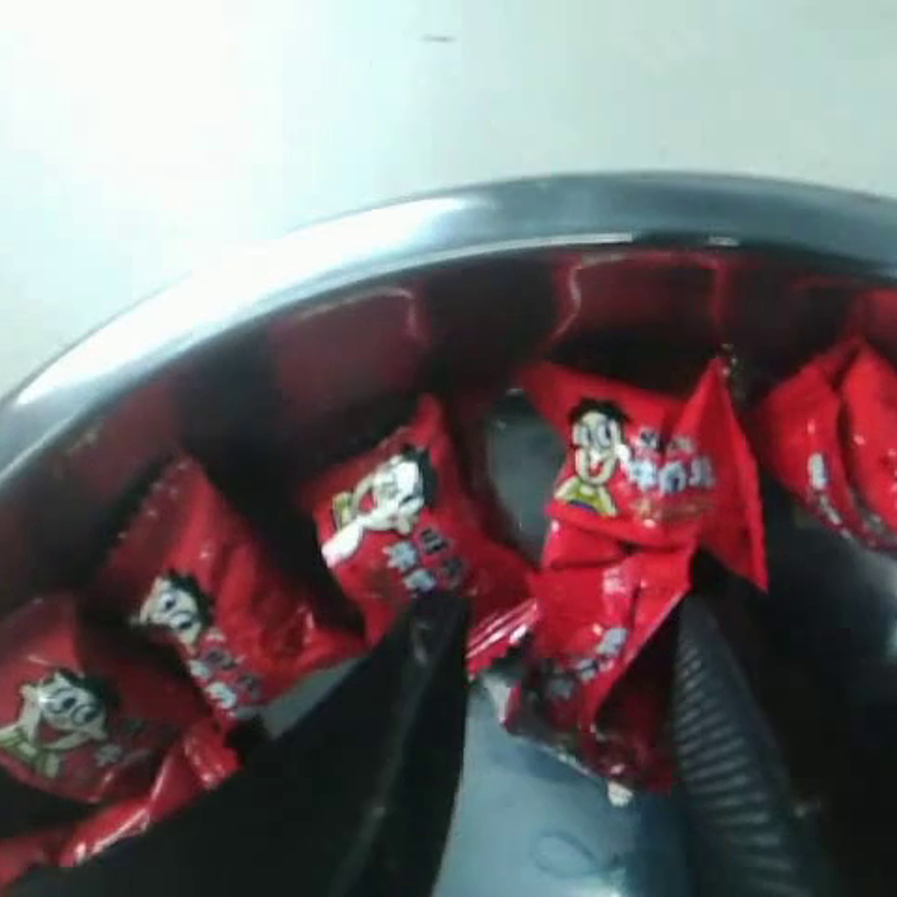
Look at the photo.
**Question:** whats the distance to the bowl located at column 546, row 212 from the gripper fingers
Give it in centimeters. Round it. Don't use digits.
**Answer:** Six centimetres

